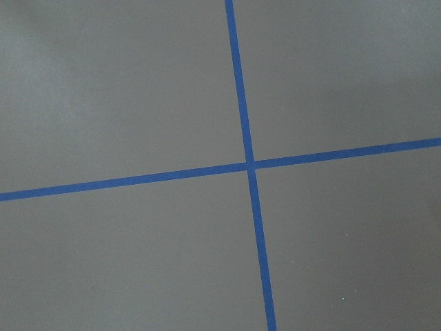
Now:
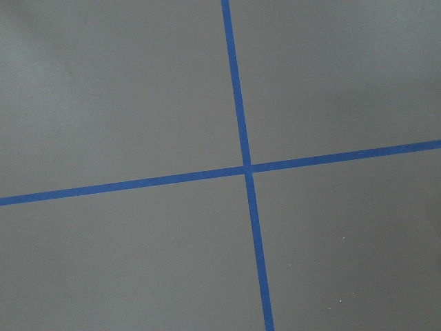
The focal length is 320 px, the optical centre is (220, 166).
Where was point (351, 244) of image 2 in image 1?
[355, 241]
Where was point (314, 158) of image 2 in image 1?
[317, 154]
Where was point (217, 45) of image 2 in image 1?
[220, 40]
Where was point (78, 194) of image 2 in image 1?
[79, 190]
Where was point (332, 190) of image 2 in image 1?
[335, 187]
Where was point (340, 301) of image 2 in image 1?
[343, 298]
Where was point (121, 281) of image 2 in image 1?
[122, 277]
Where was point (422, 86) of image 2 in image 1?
[427, 82]
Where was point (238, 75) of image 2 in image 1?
[241, 70]
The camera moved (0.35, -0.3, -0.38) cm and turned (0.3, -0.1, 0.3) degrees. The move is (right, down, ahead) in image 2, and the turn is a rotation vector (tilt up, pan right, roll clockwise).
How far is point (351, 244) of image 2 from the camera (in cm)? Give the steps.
In image 1: (355, 241)
Lens distortion: small
Corrected for the turn = (355, 241) rotated by (-0.3, 0.1, -0.3) degrees = (356, 242)
Parallax in x = 356 - 351 = 5 px, too small to triangulate
Depth by eye ≈ 37.5 cm
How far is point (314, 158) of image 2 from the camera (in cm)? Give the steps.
In image 1: (317, 154)
Lens distortion: small
Corrected for the turn = (317, 154) rotated by (-0.3, 0.1, -0.3) degrees = (318, 155)
Parallax in x = 318 - 314 = 4 px, too small to triangulate
Depth by eye ≈ 38.9 cm
